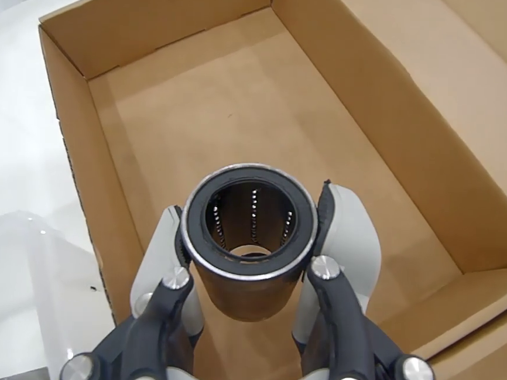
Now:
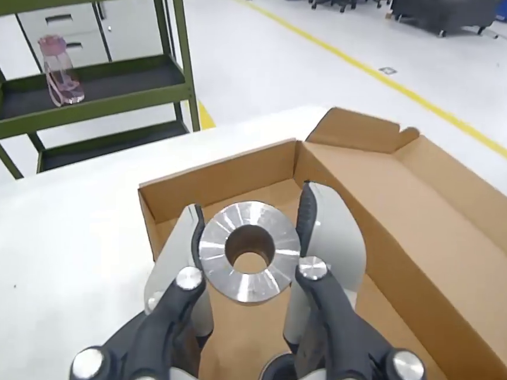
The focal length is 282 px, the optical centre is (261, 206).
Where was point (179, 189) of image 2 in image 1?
[104, 22]
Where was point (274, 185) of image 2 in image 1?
[245, 18]
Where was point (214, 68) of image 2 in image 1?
out of view
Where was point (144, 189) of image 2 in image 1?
[48, 24]
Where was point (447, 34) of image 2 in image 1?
out of view
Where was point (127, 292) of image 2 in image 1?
[61, 166]
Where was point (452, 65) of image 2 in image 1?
out of view
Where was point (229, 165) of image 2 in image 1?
out of view
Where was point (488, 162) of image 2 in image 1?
out of view
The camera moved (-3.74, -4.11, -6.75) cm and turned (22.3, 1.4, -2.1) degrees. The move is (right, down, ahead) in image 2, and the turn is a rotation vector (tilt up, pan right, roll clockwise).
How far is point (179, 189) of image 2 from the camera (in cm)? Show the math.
Match in image 1: (104, 22)
Lens distortion: too large to triangulate
Depth by eye ≈ 34.0 cm
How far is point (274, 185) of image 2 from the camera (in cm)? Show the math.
Match in image 1: (245, 18)
Lens distortion: too large to triangulate
Depth by eye ≈ 40.2 cm
